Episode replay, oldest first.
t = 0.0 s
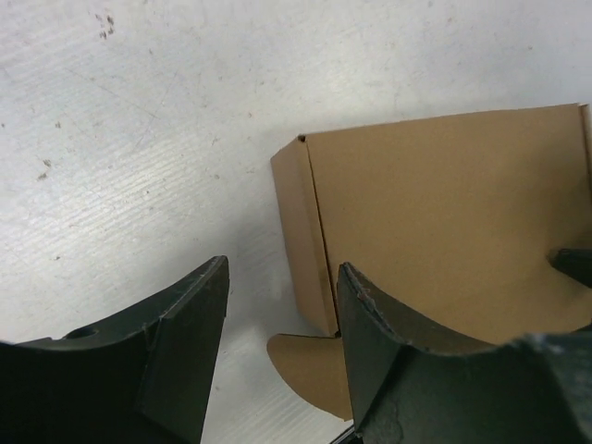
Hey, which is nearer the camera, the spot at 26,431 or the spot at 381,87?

spot at 26,431

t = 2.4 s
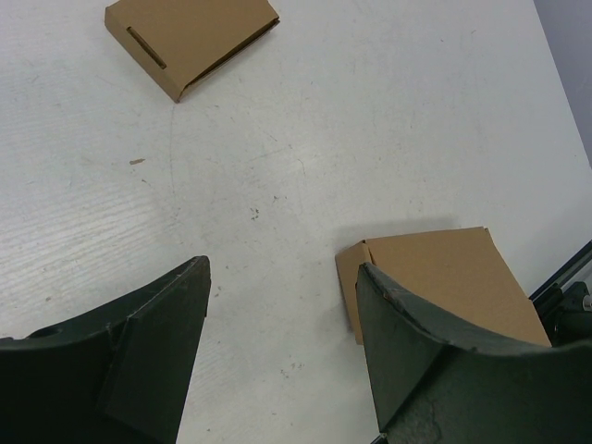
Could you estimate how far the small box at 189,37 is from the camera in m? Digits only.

0.308

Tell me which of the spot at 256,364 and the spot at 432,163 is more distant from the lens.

spot at 432,163

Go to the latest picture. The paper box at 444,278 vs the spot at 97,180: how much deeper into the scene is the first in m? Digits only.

0.074

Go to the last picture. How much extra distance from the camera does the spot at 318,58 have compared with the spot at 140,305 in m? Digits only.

0.306

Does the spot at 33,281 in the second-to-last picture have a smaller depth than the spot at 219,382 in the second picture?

Yep.

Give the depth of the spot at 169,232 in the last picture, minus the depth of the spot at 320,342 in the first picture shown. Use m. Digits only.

0.120

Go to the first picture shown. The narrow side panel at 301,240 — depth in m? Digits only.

0.186

